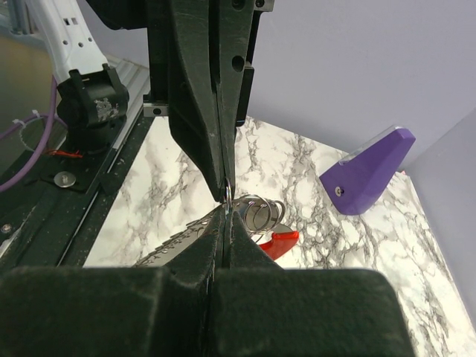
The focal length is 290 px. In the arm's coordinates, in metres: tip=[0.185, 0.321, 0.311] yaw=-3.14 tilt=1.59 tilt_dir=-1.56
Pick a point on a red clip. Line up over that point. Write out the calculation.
Red clip: pixel (281, 242)
Going straight down, the gripper lands at: (144, 344)
Error right in the image ≈ 0.058 m
Error up in the image ≈ 0.023 m
Image right, in the arm's axes = (cos(yaw), sin(yaw)) = (cos(-3.14), sin(-3.14)) = (-1.000, -0.002)
Image up, in the arm's axes = (-sin(yaw), cos(yaw)) = (0.002, -1.000)
Move = error right × image right + error up × image up = 0.058 × (-1.000, -0.002) + 0.023 × (0.002, -1.000) = (-0.058, -0.023) m
New position = tip + move = (0.185, 0.321) + (-0.058, -0.023) = (0.127, 0.298) m
Length of the move = √((-0.058)² + (-0.023)²) = 0.062 m
Lined up before the move (within 0.02 m)? 0.062 ≥ 0.02, so no
